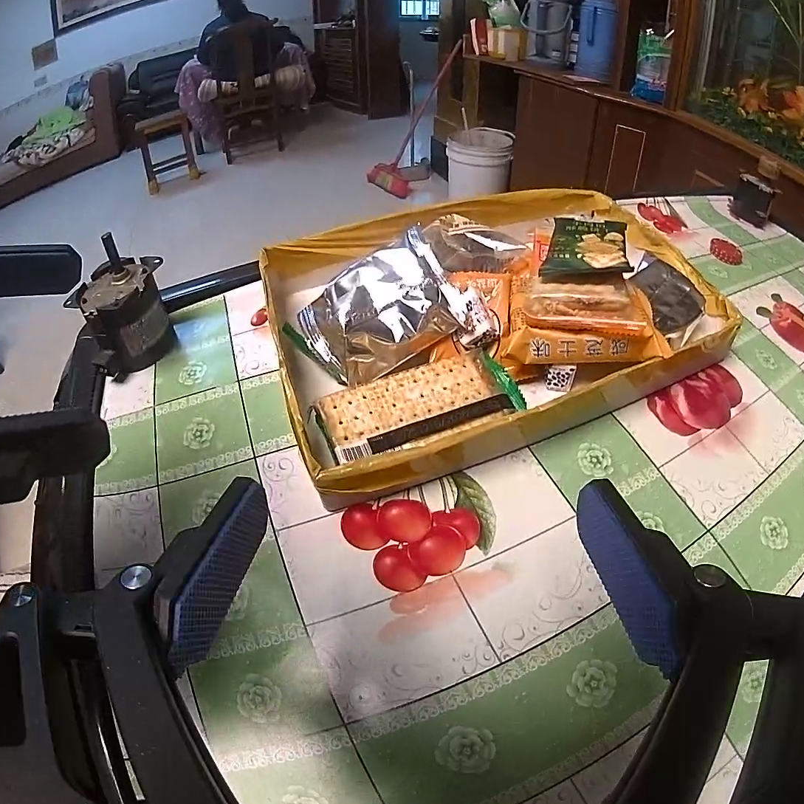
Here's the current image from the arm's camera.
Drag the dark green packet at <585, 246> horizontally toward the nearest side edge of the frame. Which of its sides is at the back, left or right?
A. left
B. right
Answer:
A
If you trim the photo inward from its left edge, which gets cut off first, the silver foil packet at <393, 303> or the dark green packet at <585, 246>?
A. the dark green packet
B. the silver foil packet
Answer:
B
